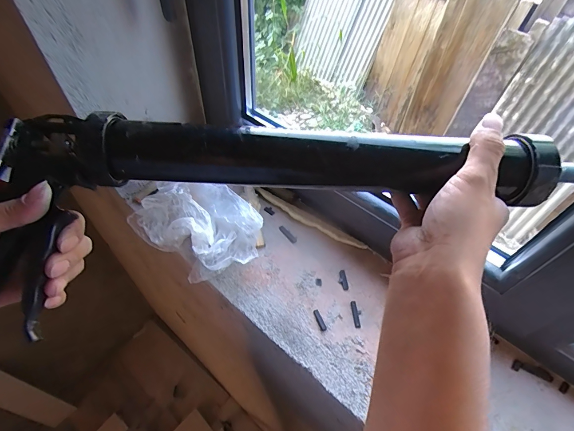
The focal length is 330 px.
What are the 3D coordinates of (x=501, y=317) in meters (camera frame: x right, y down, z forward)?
(0.286, 0.136, 0.455)

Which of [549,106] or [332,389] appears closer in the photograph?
[332,389]

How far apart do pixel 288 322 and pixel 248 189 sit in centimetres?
26.4

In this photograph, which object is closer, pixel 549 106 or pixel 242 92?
pixel 242 92

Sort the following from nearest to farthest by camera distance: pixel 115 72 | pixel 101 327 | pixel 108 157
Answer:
pixel 108 157, pixel 115 72, pixel 101 327

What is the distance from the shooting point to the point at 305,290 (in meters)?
0.53

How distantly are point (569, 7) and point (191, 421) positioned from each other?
132.41 inches

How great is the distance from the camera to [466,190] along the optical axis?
24.7 centimetres

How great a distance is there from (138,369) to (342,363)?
7.657ft

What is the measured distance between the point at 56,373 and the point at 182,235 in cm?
216.7

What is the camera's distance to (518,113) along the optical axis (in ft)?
7.60

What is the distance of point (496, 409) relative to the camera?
44.5 cm

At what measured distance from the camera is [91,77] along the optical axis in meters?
0.50

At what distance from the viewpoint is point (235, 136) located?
0.27 metres

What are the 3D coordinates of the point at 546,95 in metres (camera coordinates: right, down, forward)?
(1.644, -0.766, 2.185)

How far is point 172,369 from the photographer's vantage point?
223.1 centimetres

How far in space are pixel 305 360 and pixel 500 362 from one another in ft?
0.90

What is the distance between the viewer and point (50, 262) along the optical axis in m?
0.25

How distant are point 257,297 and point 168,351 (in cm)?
209.4

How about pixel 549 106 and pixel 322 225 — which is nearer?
pixel 322 225

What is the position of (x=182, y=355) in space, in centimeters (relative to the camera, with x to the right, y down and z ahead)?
(-73.8, 98.2, 224.8)

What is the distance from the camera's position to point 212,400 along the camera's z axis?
2.08 meters

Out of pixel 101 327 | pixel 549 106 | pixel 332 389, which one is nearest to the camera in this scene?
pixel 332 389
